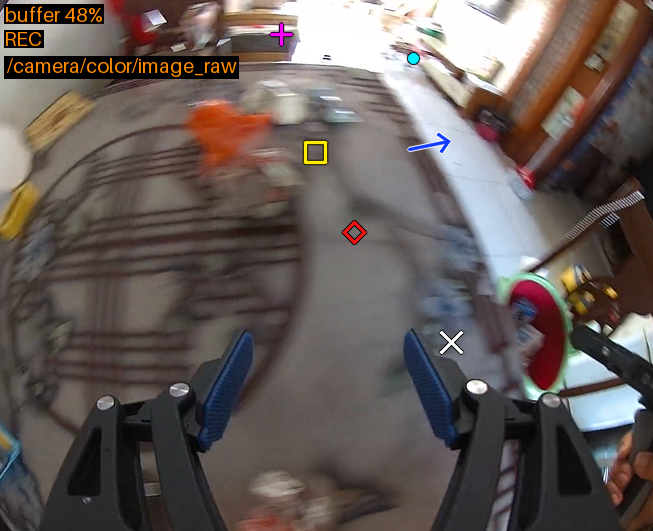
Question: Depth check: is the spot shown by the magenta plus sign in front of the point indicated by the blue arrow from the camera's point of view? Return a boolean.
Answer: True

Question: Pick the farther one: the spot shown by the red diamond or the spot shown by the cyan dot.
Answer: The spot shown by the cyan dot.

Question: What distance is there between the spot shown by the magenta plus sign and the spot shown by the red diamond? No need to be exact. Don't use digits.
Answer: Two hundred one centimetres.

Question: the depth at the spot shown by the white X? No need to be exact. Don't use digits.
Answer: Twenty-seven centimetres.

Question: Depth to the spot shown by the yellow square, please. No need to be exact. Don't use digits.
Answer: Thirty-six centimetres.

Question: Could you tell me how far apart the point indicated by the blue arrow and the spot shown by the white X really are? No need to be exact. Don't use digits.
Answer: Two hundred two centimetres.

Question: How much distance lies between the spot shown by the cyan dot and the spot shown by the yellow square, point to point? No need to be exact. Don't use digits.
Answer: Three hundred thirty centimetres.

